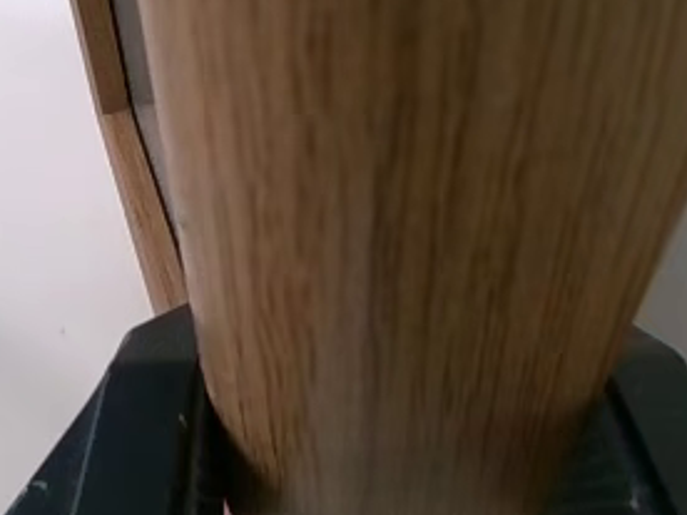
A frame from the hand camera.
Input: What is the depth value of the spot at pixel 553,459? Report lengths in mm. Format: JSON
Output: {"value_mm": 76}
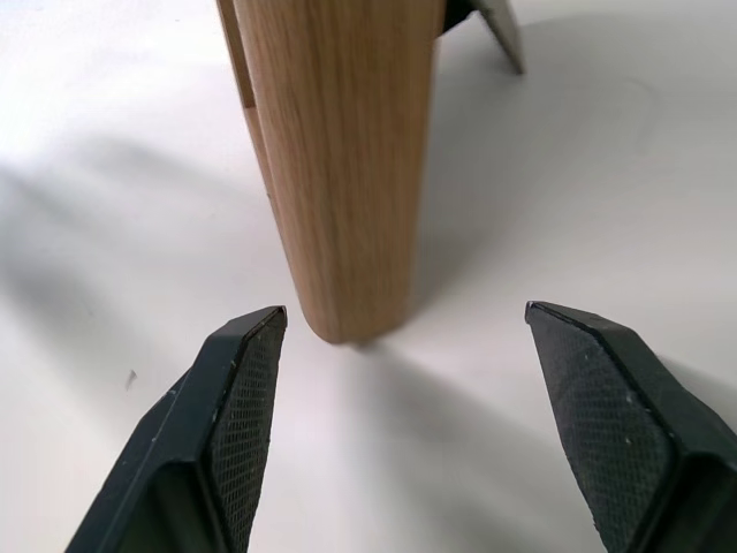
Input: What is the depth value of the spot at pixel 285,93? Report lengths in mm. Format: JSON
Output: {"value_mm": 81}
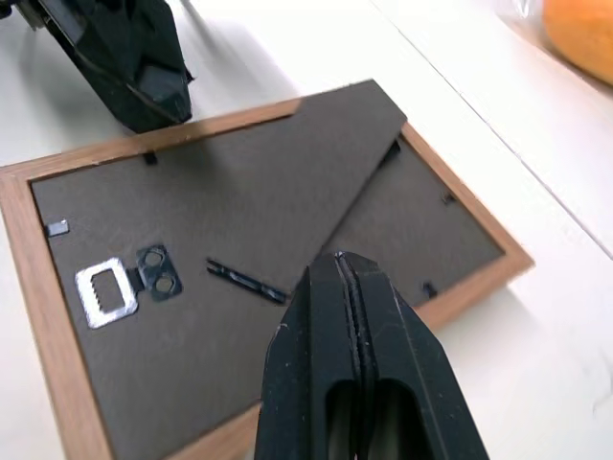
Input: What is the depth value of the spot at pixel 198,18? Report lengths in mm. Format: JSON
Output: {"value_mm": 255}
